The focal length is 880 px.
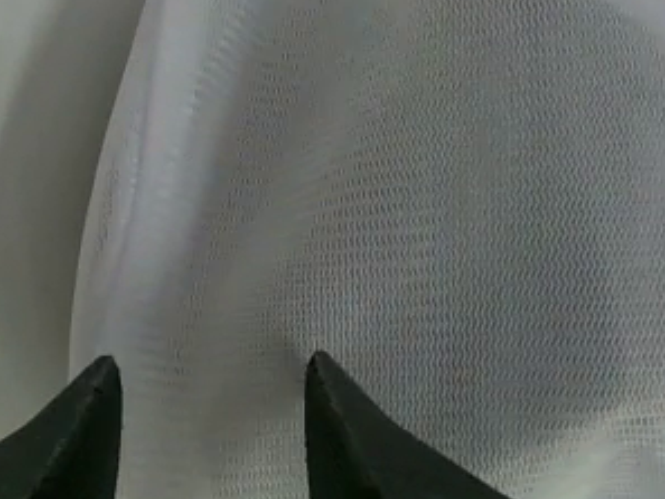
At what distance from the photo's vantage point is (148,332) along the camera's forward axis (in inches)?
6.03

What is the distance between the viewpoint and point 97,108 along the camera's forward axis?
0.194m

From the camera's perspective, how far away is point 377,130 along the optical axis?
155mm

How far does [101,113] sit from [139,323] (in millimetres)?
65

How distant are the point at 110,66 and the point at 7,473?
0.124 metres

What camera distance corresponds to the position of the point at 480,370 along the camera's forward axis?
146 mm

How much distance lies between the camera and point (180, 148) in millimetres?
159

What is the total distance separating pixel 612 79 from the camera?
0.156 metres

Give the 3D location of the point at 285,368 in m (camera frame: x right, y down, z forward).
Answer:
(-0.008, 0.020, 0.149)

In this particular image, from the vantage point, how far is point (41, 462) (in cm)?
9.6

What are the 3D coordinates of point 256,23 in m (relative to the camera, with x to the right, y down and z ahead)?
(-0.015, -0.043, 0.168)

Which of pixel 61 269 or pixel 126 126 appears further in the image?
pixel 61 269

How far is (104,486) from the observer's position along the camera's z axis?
122 mm

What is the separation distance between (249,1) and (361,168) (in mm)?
42

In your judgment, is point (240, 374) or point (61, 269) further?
point (61, 269)

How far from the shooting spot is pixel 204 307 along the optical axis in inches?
6.17

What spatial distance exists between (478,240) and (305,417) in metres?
0.042

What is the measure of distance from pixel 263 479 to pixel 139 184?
0.056 meters

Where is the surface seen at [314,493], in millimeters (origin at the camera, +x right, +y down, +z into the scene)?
(-3, 38, 135)

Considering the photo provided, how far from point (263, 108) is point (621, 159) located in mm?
63

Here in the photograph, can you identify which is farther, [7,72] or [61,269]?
[61,269]
